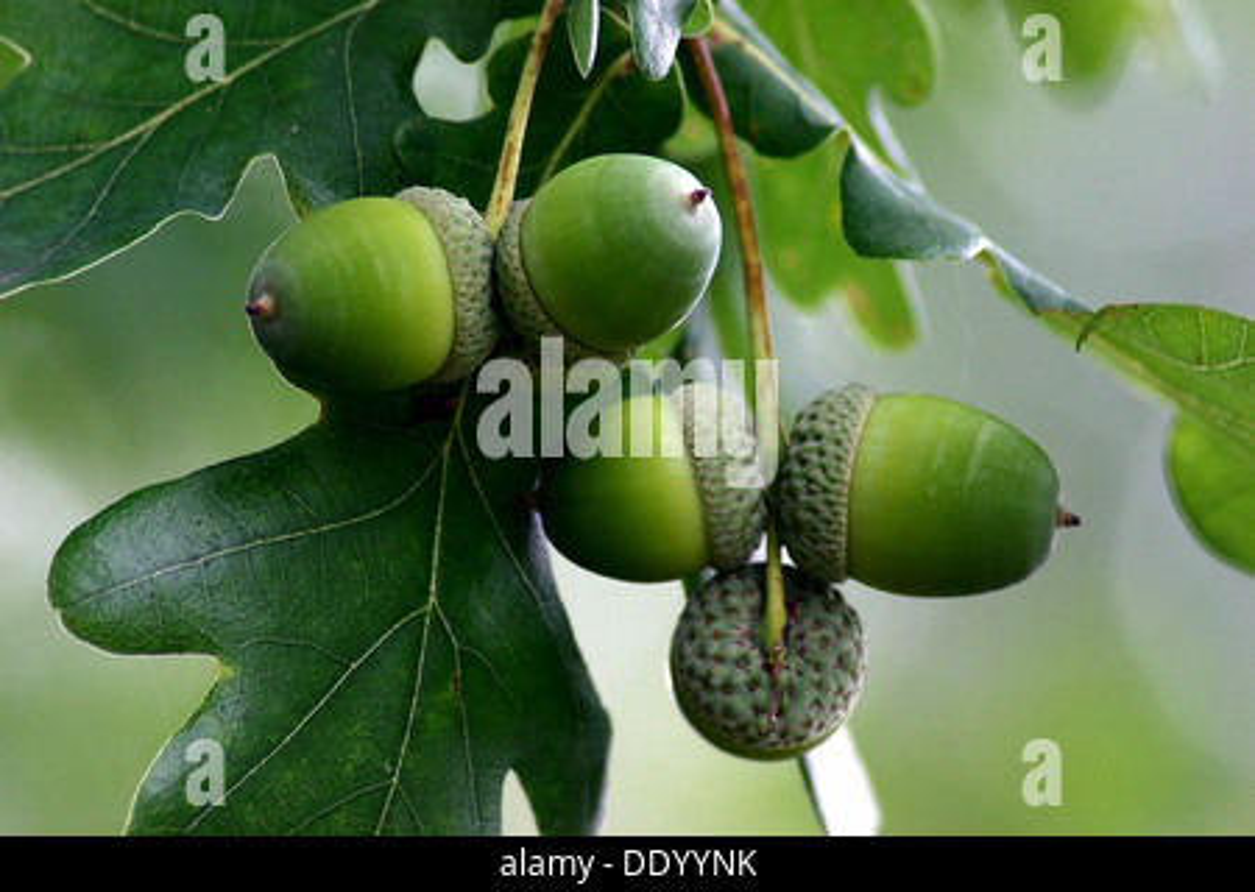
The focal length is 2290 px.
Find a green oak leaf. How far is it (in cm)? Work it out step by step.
Location: (347, 634)
Edges: (68, 539), (603, 723)
Apparent size = √((603 - 68)² + (723 - 539)²) = 566 px
Real size ≈ 5.4 cm
Distance = focal length × real size / apparent size = 2290 × 5.4 / 566 = 21.8 cm
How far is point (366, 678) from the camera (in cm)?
21.7
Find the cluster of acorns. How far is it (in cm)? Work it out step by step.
Location: (679, 489)
Edges: (310, 216), (985, 589)
Apparent size = √((985 - 310)² + (589 - 216)²) = 771 px
Real size ≈ 7.0 cm
Distance = focal length × real size / apparent size = 2290 × 7.0 / 771 = 20.8 cm
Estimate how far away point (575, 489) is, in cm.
21.0
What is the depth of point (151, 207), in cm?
21.4
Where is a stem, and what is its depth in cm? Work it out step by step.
Location: (757, 338)
Edges: (695, 37), (779, 662)
Apparent size = √((779 - 695)² + (662 - 37)²) = 631 px
Real size ≈ 6.0 cm
Distance = focal length × real size / apparent size = 2290 × 6.0 / 631 = 21.8 cm
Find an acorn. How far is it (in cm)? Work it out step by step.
Location: (916, 494)
Edges: (779, 475), (1077, 522)
Apparent size = √((1077 - 779)² + (522 - 475)²) = 302 px
Real size ≈ 2.7 cm
Distance = focal length × real size / apparent size = 2290 × 2.7 / 302 = 20.5 cm
